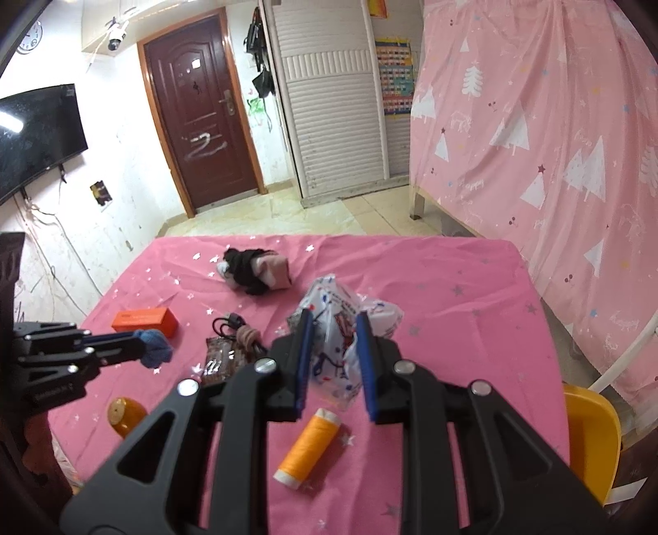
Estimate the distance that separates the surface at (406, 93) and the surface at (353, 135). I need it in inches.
Close to 24.6 inches.
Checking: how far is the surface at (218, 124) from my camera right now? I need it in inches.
Estimated at 78.3 inches.
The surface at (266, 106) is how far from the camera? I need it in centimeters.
Roughly 188.6 centimeters.
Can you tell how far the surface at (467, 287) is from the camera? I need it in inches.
It's about 8.5 inches away.
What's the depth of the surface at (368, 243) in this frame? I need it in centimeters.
Depth: 29.0 centimeters.
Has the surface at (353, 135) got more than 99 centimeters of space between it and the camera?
yes
